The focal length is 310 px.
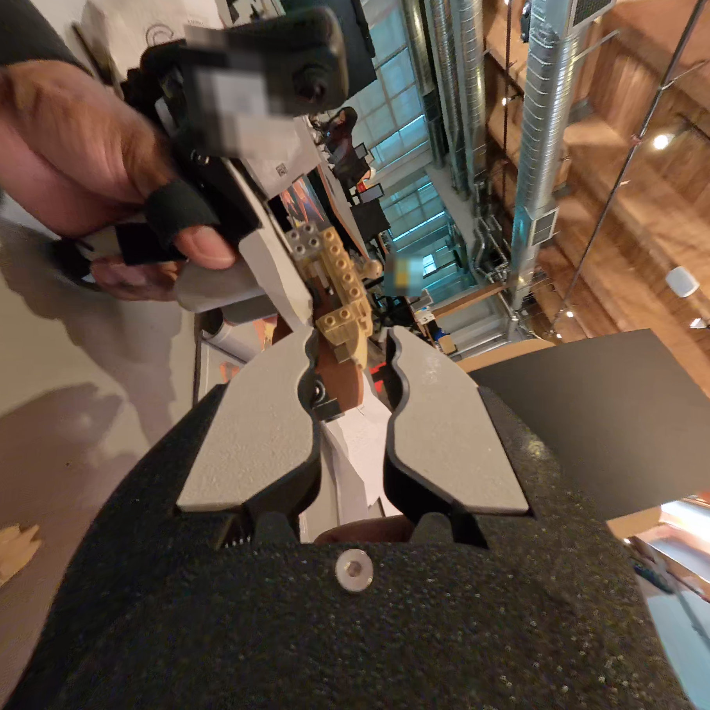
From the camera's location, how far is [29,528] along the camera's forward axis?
131mm

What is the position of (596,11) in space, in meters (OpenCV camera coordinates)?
(1.593, -2.267, 2.077)

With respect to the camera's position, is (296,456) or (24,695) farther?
(296,456)

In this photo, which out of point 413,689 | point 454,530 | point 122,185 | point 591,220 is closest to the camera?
point 413,689

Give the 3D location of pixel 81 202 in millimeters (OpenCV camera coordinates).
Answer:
(-146, -81, 166)

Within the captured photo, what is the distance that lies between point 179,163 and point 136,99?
6.6 centimetres

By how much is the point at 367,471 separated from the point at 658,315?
16.191 feet

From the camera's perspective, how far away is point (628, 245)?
3.89 metres

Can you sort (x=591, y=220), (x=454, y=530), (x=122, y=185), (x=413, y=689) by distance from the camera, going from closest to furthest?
(x=413, y=689) → (x=454, y=530) → (x=122, y=185) → (x=591, y=220)

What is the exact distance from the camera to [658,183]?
302.2 centimetres

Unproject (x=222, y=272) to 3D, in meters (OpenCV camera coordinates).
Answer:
(-0.066, -0.041, 0.156)

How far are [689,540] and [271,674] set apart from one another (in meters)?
5.85

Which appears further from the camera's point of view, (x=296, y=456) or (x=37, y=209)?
(x=37, y=209)

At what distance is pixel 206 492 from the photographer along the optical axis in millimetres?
64

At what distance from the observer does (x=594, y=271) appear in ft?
13.63

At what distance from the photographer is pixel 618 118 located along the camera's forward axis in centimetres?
317.9

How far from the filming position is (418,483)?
0.223ft

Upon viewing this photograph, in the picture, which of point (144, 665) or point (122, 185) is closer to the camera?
point (144, 665)

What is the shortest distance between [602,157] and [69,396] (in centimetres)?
460.1

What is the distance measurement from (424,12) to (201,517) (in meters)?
7.06

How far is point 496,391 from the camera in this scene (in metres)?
0.59

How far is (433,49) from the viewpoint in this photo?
4.70 meters

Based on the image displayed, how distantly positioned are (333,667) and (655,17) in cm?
374.3
